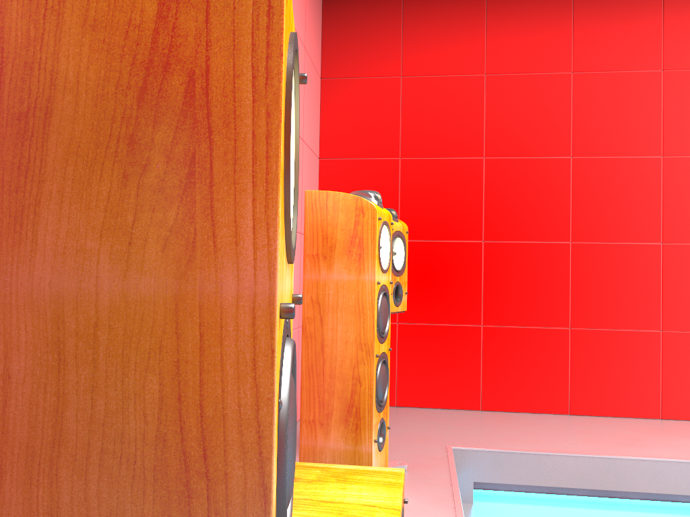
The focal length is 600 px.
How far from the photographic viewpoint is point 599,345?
3.44 meters

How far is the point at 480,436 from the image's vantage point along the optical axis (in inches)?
116

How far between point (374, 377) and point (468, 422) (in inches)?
66.2

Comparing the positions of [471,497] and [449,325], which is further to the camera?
[449,325]

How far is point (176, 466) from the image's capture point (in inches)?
12.8

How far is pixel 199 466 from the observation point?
325 mm

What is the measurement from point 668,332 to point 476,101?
5.67 ft

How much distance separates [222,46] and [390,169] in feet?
11.0

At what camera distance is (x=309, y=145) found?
3375 mm

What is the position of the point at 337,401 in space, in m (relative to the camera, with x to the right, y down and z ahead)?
(-0.02, 0.43, 1.77)

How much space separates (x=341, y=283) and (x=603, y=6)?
2765 millimetres

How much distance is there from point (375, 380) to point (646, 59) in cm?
281

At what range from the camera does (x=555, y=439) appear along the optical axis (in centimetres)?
293

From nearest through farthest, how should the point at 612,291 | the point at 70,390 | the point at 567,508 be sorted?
the point at 70,390 < the point at 567,508 < the point at 612,291

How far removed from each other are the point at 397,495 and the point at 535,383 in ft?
8.35

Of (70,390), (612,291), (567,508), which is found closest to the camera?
(70,390)

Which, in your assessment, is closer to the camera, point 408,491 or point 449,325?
point 408,491

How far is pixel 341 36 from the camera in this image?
12.1 feet

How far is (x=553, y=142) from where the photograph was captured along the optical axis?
3.51 m

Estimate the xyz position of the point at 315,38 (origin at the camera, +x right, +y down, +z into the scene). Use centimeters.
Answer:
(-17, -130, 351)

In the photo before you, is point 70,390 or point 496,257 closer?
point 70,390

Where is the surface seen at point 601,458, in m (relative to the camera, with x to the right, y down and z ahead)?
(1.14, 0.89, 2.67)

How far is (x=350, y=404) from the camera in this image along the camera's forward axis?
1762 mm
